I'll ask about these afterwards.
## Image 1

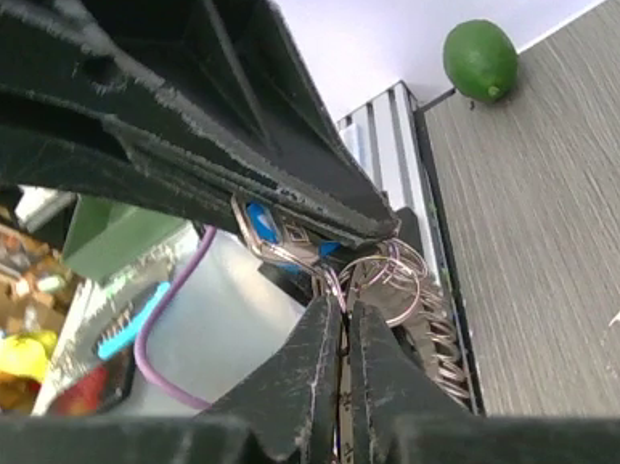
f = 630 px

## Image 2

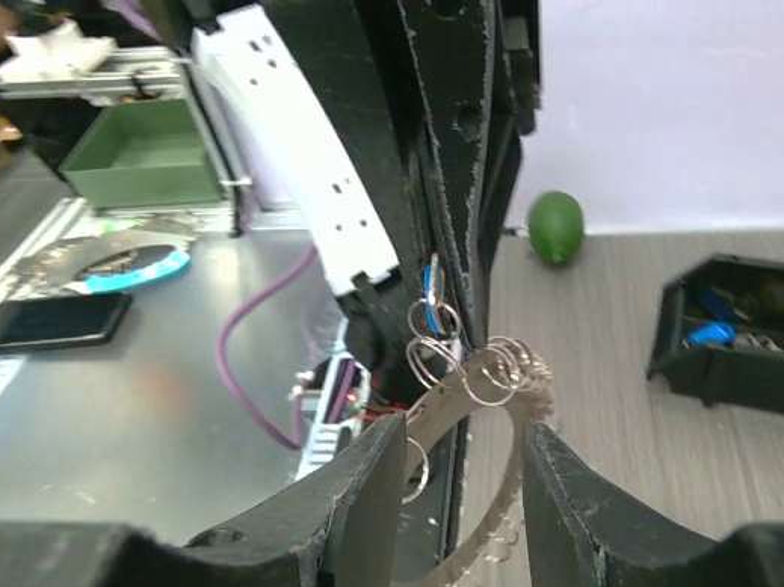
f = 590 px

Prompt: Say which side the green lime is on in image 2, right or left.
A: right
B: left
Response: A

